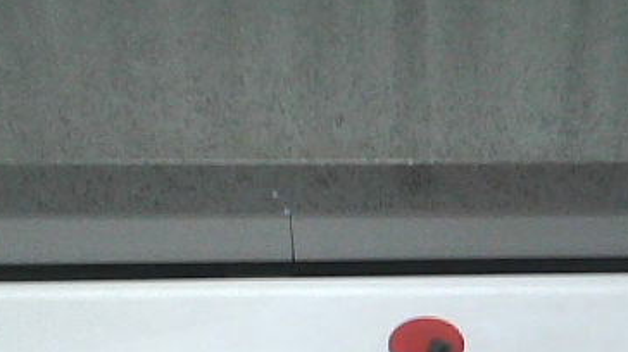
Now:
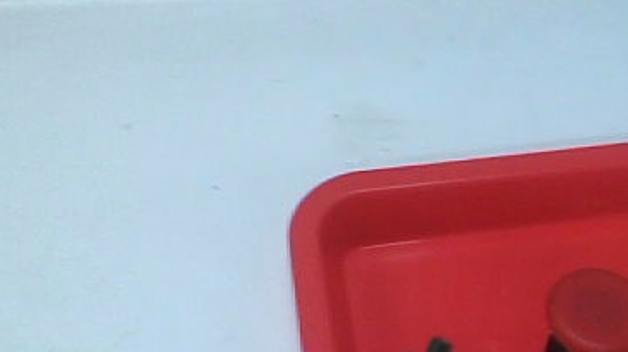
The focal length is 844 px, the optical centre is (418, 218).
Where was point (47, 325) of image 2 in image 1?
out of view
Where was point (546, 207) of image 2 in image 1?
out of view
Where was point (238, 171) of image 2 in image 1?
out of view
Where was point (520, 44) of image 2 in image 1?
out of view
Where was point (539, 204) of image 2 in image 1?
out of view
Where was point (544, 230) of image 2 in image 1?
out of view
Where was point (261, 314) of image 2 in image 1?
out of view
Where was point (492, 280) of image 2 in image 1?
out of view
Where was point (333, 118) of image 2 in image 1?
out of view
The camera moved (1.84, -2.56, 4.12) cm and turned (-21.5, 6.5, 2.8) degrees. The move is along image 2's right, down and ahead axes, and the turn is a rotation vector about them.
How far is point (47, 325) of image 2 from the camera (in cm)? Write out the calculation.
Match in image 1: out of view, so can't triangulate
Depth by eye ≈ 37.8 cm
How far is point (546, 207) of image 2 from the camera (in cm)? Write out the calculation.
Match in image 1: out of view, so can't triangulate
Depth by eye ≈ 41.7 cm
